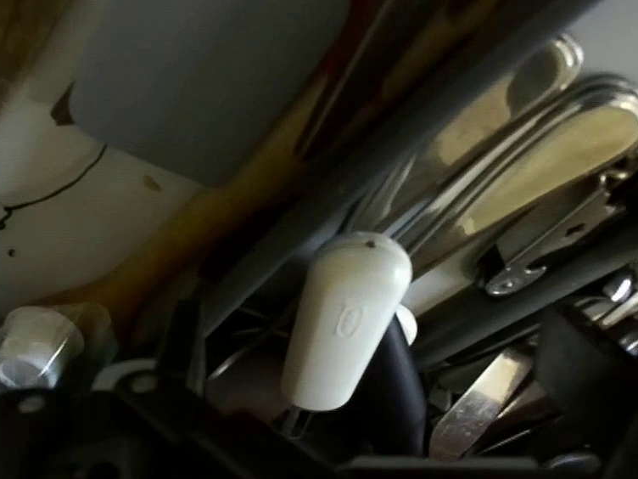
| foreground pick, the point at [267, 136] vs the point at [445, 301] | the point at [267, 136] |
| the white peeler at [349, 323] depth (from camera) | 192 mm |
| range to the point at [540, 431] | 302 mm |
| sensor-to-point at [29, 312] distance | 249 mm |
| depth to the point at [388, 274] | 177 mm |
